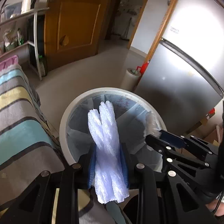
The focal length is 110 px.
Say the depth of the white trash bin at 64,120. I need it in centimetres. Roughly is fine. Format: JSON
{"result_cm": 19}

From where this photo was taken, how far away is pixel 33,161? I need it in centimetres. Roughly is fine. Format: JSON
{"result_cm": 10}

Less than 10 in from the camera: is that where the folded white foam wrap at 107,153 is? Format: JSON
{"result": true}

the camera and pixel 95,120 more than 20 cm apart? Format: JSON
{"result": false}

